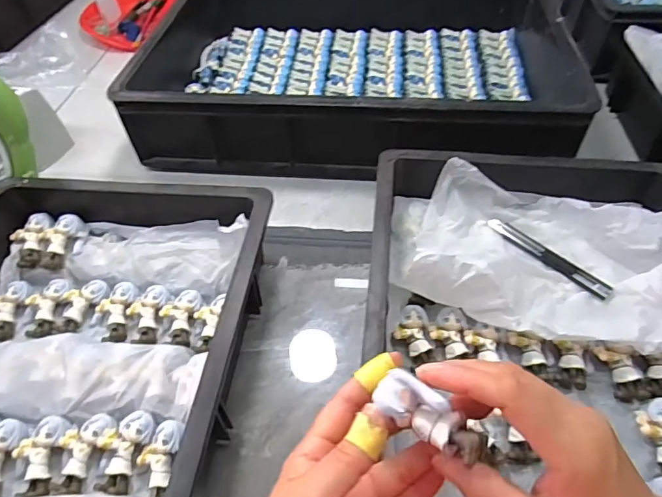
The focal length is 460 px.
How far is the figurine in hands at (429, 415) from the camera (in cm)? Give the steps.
Edge pixels: (379, 382), (487, 455)
True span across the view ≈ 6.8 cm
Apparent span = √((487 - 379)² + (455 - 382)²) = 130 px
Depth = focal length · true span / apparent span = 460 · 6.8 / 130 = 24.1 cm
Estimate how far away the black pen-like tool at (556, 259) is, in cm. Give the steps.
Edge pixels: (489, 220), (611, 296)
True span across the view ≈ 15.3 cm
Apparent span = √((611 - 489)² + (296 - 220)²) = 144 px
Depth = focal length · true span / apparent span = 460 · 15.3 / 144 = 48.9 cm
